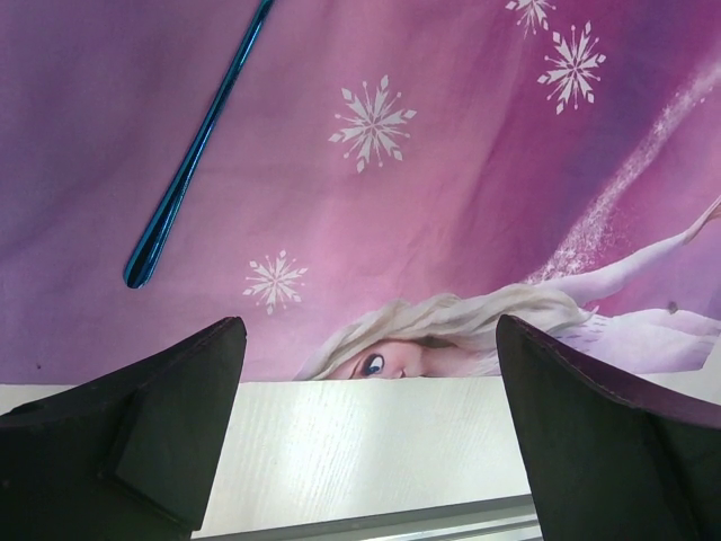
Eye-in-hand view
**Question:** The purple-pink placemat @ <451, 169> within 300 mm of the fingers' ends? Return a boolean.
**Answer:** true

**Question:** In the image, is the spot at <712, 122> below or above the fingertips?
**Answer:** In the image, the spot at <712, 122> is above the fingertips.

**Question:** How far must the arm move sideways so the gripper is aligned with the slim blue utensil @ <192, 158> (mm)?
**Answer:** My estimate is 79 mm to the left.

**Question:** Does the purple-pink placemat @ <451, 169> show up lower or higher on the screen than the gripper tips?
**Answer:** In the picture, the purple-pink placemat @ <451, 169> appears higher than the gripper tips.

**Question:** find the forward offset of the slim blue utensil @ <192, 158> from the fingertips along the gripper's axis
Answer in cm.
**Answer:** It's 8.2 cm.

